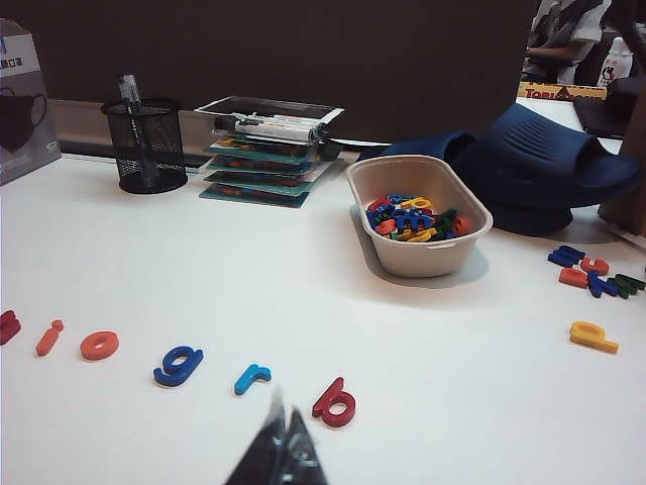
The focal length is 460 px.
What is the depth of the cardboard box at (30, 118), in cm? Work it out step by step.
True size ≈ 17.9 cm
Opposite edges: (30, 33), (30, 171)
Apparent size = 171 - 33 = 138 px
Depth = focal length * true size / apparent size = 460 * 17.9 / 138 = 59.7 cm
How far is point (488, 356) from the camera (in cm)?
33.4
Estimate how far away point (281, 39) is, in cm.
66.5
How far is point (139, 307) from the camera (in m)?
0.375
